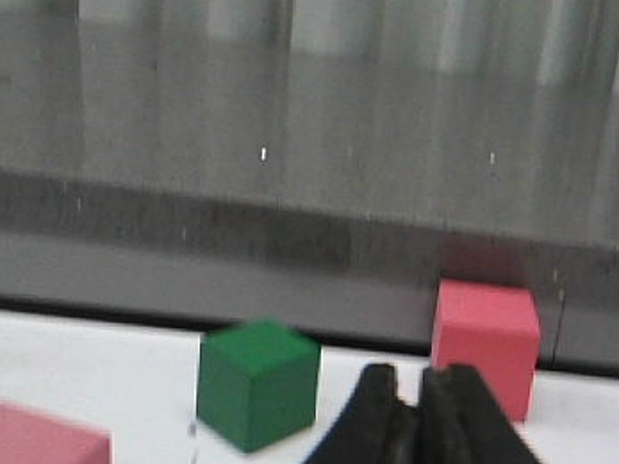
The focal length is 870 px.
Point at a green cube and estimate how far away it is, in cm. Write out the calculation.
Location: (255, 366)
Edges: (252, 451), (262, 321)
Size in the image = sqrt((262 - 252)^2 + (451 - 321)^2) = 130 px
True size: about 7.3 cm
Distance from the camera = focal length * true size / size in the image = 870 * 7.3 / 130 = 48.9 cm
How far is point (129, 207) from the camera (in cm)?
56.5
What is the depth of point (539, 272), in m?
0.575
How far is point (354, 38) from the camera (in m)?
1.175
